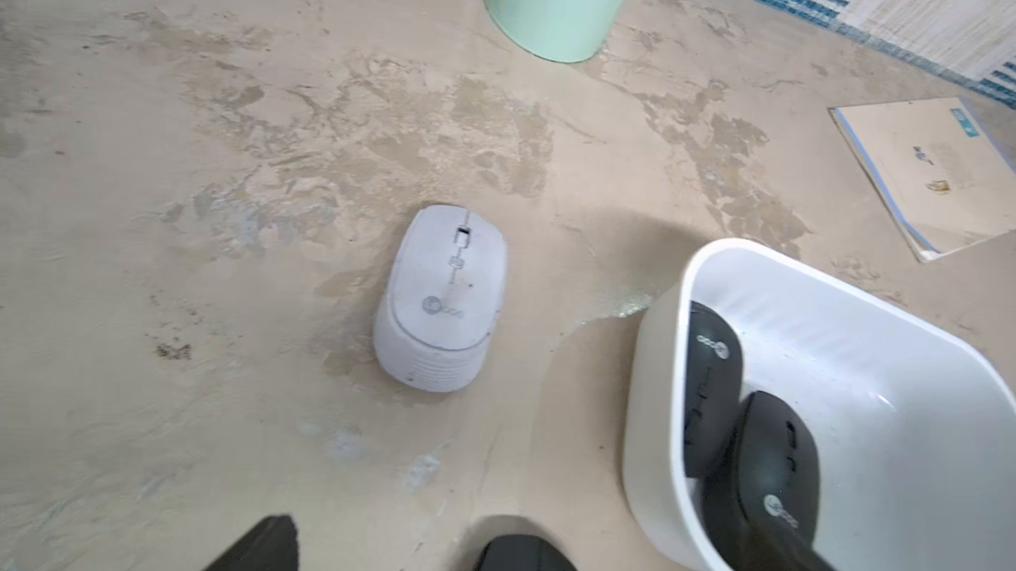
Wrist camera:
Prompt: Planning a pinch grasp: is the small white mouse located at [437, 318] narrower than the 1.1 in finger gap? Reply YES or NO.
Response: NO

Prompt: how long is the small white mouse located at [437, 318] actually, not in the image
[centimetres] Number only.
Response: 9.4

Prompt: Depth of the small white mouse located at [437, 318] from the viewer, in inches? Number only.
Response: 8.7

